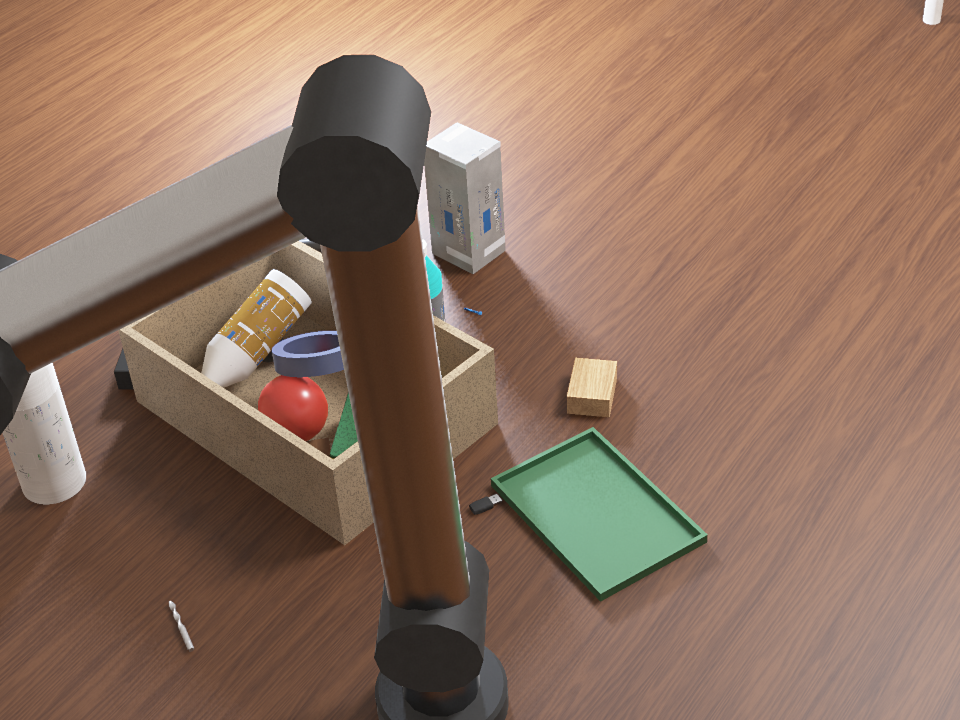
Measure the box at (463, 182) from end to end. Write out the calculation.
Real size ≈ 20.0 cm
Edges: (460, 124), (468, 271)
Apparent size = √((468 - 460)² + (271 - 124)²) = 147 px
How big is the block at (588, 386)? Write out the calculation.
Real size ≈ 5.5 cm
Edges: (569, 385), (614, 389)
Apparent size = √((614 - 569)² + (389 - 385)²) = 45 px
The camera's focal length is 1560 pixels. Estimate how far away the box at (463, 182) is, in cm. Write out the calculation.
Distance = focal length × real size / apparent size = 1560 × 20.0 / 147 = 212.2 cm
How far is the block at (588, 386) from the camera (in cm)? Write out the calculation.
Distance = focal length × real size / apparent size = 1560 × 5.5 / 45 = 190.7 cm
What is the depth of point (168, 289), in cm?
114.1
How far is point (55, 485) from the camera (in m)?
1.822
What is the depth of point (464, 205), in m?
2.061
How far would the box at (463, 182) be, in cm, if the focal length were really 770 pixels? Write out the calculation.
Distance = focal length × real size / apparent size = 770 × 20.0 / 147 = 104.8 cm
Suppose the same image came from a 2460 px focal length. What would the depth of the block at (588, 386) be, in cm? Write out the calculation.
Distance = focal length × real size / apparent size = 2460 × 5.5 / 45 = 300.7 cm
